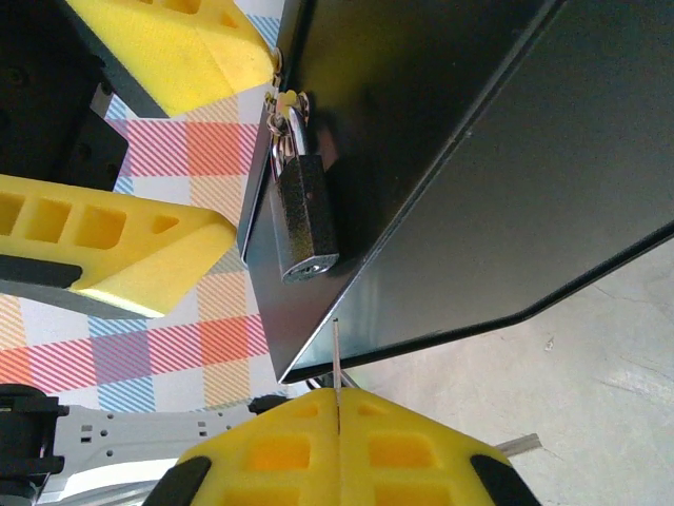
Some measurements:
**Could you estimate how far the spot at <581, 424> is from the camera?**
24.4 cm.

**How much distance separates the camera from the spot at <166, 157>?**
67.1 cm.

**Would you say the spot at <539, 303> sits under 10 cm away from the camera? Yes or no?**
No.

